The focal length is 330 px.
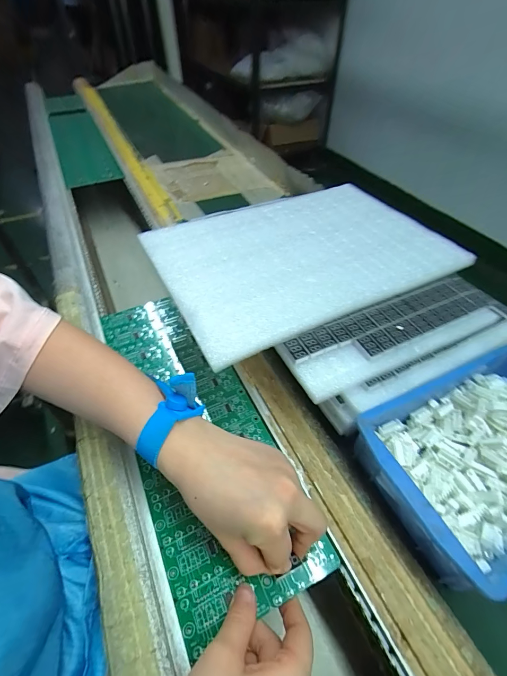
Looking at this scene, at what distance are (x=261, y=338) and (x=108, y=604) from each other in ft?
0.741

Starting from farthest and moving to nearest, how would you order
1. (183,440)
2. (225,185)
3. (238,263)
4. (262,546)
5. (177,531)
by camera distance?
(225,185), (238,263), (177,531), (183,440), (262,546)

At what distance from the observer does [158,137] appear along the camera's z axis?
1183 mm

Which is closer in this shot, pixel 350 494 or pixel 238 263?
pixel 350 494

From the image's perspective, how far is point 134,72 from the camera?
1.300 m

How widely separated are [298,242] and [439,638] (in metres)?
0.358

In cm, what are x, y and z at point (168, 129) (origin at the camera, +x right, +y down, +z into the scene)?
(-29.4, -72.4, 114.3)

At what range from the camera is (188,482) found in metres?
0.227

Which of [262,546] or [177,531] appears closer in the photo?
[262,546]

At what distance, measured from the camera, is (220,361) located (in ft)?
0.884

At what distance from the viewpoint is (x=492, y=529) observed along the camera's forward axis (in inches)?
9.64

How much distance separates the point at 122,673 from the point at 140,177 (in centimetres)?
78.2

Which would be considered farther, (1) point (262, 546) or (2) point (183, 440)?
(2) point (183, 440)

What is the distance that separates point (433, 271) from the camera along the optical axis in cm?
34.0

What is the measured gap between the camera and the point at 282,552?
8.49 inches

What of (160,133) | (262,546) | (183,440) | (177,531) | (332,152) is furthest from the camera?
(332,152)

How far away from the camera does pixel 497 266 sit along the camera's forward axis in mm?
1657

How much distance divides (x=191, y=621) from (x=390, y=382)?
0.241m

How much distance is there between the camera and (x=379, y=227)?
0.403 m

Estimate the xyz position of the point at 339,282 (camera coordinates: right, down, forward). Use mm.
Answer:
(87, -56, 330)

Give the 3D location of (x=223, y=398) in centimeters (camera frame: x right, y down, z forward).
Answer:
(-3.3, 6.6, 36.1)

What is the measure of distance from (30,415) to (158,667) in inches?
42.78

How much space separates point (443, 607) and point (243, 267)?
32.3 centimetres
